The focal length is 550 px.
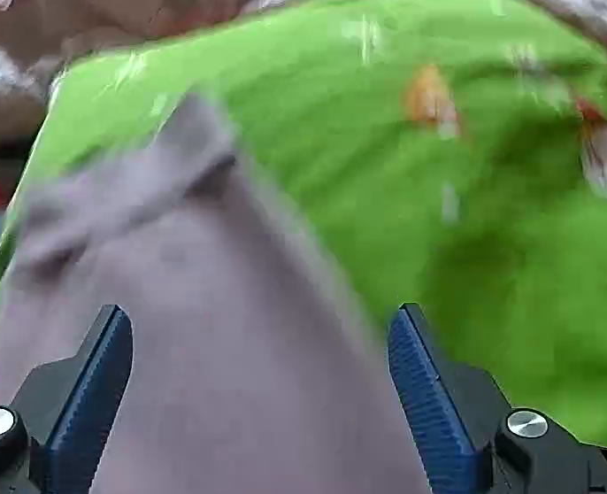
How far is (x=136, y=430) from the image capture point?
8.57 inches

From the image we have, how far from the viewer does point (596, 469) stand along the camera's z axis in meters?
0.075

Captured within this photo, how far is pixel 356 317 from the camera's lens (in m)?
0.219

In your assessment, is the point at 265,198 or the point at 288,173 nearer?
the point at 265,198

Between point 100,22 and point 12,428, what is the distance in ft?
2.080

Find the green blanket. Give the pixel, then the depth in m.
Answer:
(522,261), 0.259 m

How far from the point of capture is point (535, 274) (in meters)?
0.255

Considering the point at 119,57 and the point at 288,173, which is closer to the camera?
the point at 288,173

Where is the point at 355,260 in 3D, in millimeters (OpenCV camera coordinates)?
(24, 7, 256)

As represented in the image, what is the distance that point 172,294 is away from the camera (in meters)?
0.247

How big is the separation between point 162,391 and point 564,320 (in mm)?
187

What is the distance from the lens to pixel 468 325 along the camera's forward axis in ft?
0.784

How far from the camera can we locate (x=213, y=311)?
0.778 feet

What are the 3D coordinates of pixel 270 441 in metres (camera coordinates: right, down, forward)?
(-0.012, 0.077, 0.208)

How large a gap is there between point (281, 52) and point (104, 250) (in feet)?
0.613

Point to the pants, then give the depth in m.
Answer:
(187,251), 0.252 m

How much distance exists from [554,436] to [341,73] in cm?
29.2

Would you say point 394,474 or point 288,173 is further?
point 288,173

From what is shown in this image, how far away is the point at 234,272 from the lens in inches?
9.42
